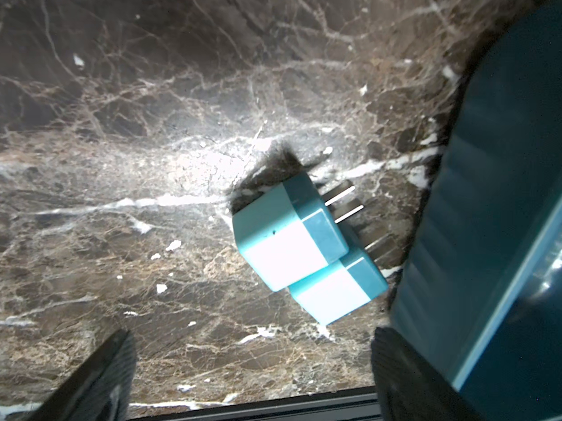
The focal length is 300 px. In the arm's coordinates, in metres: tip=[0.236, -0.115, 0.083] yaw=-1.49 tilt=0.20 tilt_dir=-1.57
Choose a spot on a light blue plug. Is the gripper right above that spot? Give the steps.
Light blue plug: pixel (290, 240)
Spot straight below the gripper: (223, 210)
Gap right in the picture ≈ 0.026 m
Gap up in the picture ≈ -0.001 m
Picture right, in the arm's axes = (cos(yaw), sin(yaw)) = (cos(-1.49), sin(-1.49)) = (0.081, -0.997)
Picture up, in the arm's axes = (-sin(yaw), cos(yaw)) = (0.997, 0.081)
Move = gap right * picture right + gap up * picture up = 0.026 * (0.081, -0.997) + (-0.001) * (0.997, 0.081) = (0.001, -0.026) m
Goal = tip + move = (0.236, -0.115) + (0.001, -0.026) = (0.237, -0.141) m
Distance to move = sqrt(0.001^2 + (-0.026)^2) = 0.026 m
Lined up (within 0.02 m)? 0.026 >= 0.02, so no
